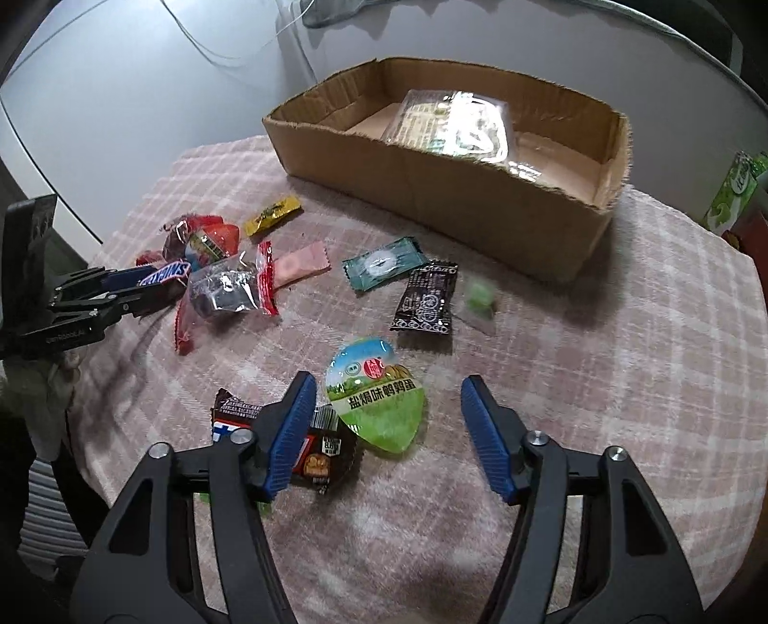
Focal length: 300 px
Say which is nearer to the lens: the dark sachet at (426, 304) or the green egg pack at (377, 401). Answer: The green egg pack.
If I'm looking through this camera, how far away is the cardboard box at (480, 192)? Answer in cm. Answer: 12.5 centimeters.
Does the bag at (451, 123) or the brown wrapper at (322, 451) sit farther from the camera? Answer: The bag.
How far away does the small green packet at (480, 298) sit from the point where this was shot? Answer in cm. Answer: 14.3 centimeters.
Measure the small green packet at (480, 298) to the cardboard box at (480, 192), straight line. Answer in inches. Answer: 2.0 inches.
